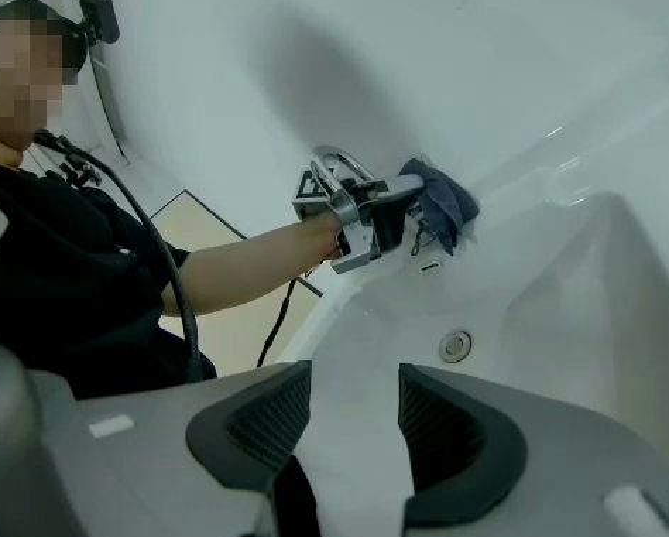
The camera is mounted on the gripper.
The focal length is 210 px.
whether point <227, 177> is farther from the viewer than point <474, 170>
Yes.
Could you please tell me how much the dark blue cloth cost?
I'm sorry, but I can't tell the cloth's price from a photo.
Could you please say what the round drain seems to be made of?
It seems to be metal.
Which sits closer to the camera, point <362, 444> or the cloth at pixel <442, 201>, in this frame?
It's the cloth at pixel <442, 201>.
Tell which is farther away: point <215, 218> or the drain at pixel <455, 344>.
Looks like point <215, 218>.
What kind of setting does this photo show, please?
A white tub or basin, seemingly in a bathroom.
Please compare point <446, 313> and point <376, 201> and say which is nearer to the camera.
It looks like point <376, 201> is nearer.
